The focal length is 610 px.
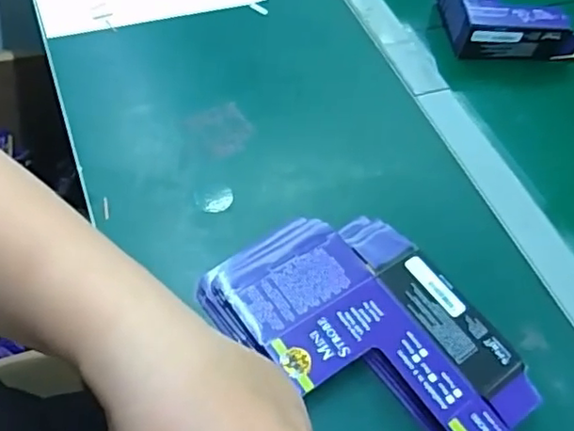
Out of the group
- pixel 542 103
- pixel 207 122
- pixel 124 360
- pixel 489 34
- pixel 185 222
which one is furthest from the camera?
pixel 542 103

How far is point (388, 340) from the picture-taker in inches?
15.62

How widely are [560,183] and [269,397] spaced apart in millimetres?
657

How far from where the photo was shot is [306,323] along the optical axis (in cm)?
39.9

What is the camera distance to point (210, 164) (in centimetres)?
48.4

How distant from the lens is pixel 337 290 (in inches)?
16.36

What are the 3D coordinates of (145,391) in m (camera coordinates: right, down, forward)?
(-0.057, 0.070, 0.252)

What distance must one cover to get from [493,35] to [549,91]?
0.773 ft

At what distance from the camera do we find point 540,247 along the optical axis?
47.9 cm

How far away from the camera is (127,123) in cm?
50.5

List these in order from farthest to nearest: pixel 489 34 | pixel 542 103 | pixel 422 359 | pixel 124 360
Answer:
pixel 542 103
pixel 489 34
pixel 422 359
pixel 124 360

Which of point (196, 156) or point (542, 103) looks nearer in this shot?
point (196, 156)

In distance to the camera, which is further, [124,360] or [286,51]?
[286,51]

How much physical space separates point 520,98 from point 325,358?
54.6cm

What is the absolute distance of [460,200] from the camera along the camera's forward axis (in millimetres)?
507

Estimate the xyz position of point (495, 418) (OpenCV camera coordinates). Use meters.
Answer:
(0.128, 0.124, 0.374)

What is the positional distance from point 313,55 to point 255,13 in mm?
77

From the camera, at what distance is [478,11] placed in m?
0.582

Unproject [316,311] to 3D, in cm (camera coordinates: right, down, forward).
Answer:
(2.0, 6.3, 40.4)

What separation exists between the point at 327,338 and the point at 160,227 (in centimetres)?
15.0

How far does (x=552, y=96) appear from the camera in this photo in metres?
0.765

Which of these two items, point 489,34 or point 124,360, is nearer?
point 124,360

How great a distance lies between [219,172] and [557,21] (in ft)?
1.203
